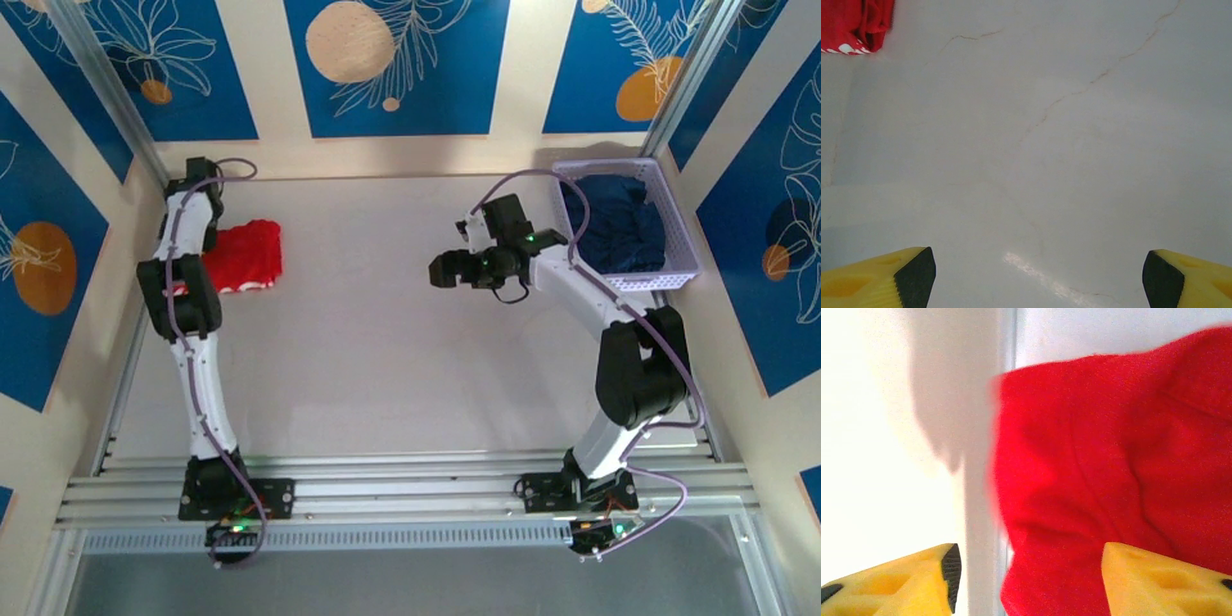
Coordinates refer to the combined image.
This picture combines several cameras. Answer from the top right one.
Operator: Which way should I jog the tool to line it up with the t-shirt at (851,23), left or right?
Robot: Left.
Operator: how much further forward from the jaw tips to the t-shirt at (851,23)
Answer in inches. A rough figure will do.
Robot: Approximately 12 inches.
